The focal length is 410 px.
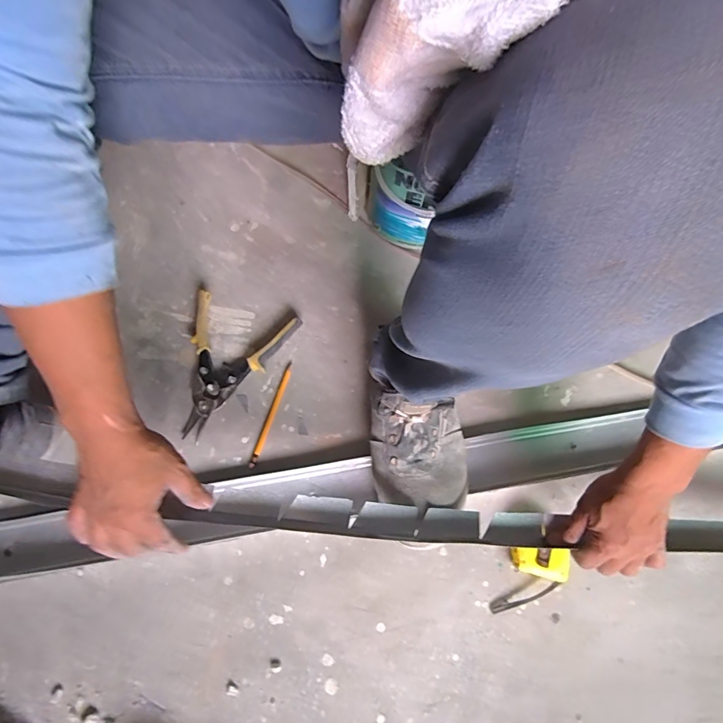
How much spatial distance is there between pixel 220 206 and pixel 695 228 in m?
0.75

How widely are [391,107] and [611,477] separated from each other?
0.44 meters

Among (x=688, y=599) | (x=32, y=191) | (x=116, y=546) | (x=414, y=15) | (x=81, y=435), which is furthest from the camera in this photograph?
(x=688, y=599)

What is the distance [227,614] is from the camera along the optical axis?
505 millimetres

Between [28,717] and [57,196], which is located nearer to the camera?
[57,196]

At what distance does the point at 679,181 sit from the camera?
123 mm

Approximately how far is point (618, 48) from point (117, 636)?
0.69 metres

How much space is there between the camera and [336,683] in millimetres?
483

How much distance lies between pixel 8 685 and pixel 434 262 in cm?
68.4

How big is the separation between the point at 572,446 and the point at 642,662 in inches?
11.39

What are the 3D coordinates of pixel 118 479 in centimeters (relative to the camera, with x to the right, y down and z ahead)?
(-21.6, 10.7, 36.0)

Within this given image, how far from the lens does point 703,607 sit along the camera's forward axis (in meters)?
0.53

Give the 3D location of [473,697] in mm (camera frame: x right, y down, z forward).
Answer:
(141, 422, 481)

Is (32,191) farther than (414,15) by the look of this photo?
Yes

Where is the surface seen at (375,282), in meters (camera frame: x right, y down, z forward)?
(0.024, -0.134, 0.709)

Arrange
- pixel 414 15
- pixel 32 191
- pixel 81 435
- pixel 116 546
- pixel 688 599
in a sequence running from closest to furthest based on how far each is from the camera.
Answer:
pixel 414 15
pixel 32 191
pixel 81 435
pixel 116 546
pixel 688 599

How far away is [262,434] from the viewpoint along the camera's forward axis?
589 mm

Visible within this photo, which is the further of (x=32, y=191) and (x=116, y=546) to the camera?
(x=116, y=546)

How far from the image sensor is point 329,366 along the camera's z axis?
638mm

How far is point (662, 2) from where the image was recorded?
12.6 centimetres

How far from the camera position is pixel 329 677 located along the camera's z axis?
485 mm

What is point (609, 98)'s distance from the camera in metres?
0.12

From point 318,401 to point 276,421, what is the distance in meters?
0.07
